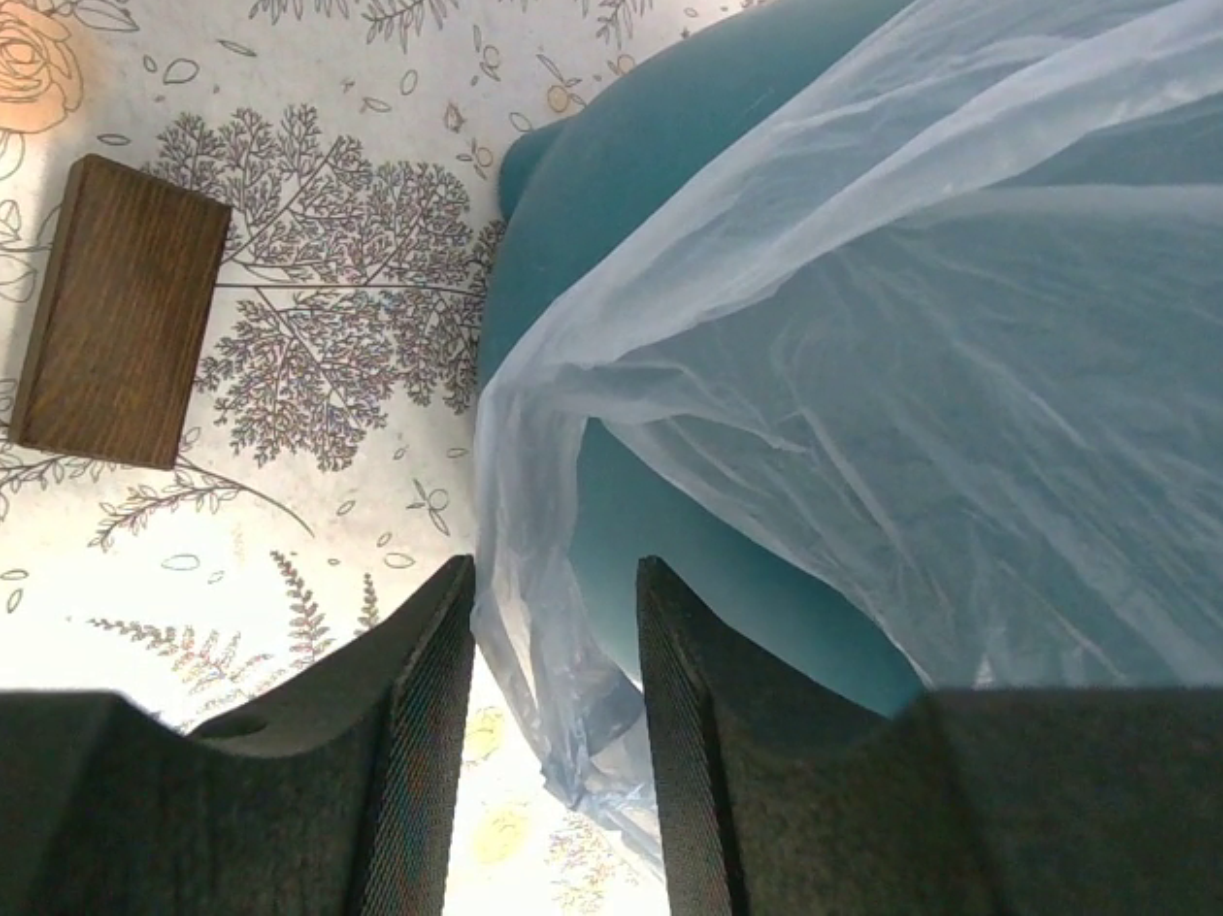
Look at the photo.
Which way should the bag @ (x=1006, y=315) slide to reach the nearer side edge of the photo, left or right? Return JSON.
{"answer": "right"}
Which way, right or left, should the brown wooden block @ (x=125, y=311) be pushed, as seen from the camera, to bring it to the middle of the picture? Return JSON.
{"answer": "right"}
